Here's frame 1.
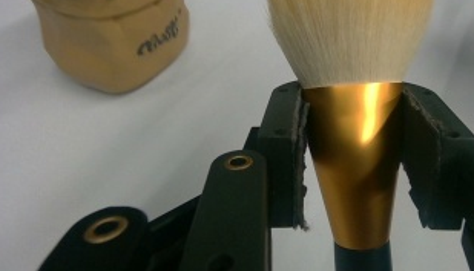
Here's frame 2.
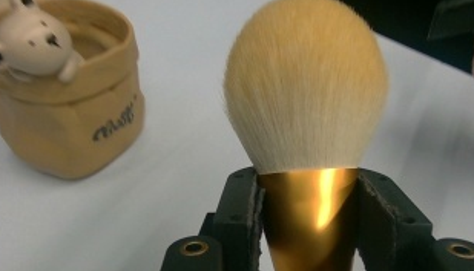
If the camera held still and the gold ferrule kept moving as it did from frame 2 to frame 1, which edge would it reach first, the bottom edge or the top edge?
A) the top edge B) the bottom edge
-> A
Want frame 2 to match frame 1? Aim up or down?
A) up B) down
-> B
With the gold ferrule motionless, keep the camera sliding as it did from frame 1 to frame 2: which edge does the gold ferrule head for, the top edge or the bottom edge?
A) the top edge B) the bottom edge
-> B
